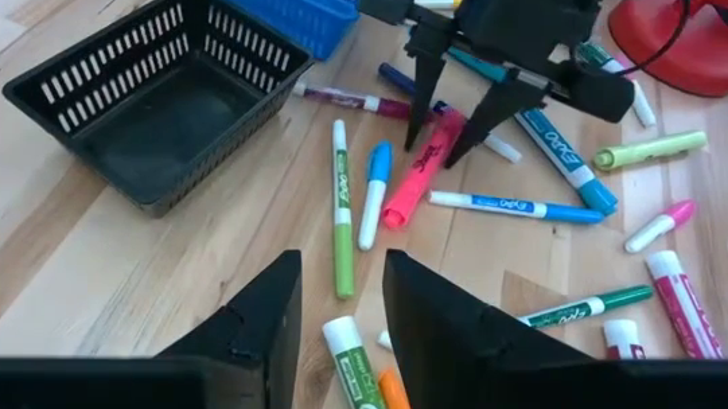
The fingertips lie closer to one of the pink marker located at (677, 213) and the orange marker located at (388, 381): the orange marker.
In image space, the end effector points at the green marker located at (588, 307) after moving down.
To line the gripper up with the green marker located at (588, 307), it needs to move 174mm to the right.
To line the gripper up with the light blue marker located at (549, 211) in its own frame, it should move 168mm to the right and 63mm down.
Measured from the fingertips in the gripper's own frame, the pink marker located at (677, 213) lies 281mm to the right, 72mm down and 218mm forward.
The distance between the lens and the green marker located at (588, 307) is 282mm.
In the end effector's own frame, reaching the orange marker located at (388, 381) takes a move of 35mm to the right, 120mm down and 92mm forward.
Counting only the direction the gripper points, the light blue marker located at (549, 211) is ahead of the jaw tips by 199mm.
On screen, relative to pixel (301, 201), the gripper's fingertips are lower.
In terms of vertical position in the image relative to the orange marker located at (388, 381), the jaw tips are further up.
